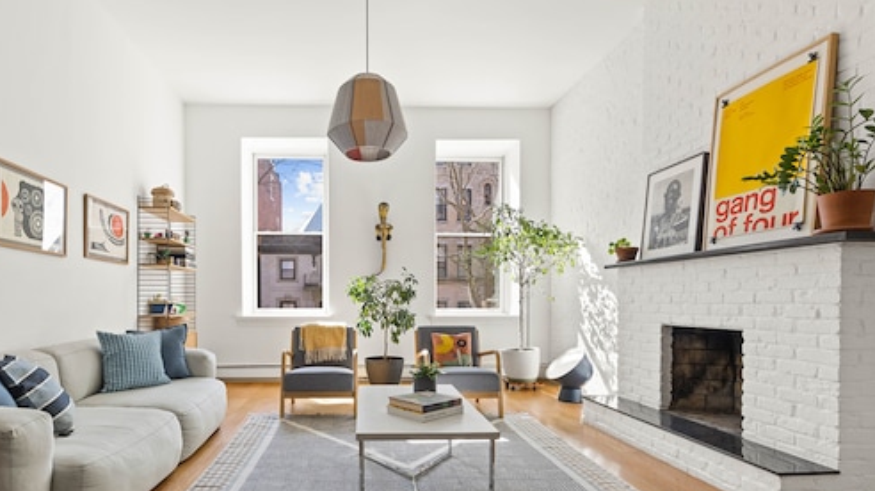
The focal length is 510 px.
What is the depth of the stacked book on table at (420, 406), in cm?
254.3
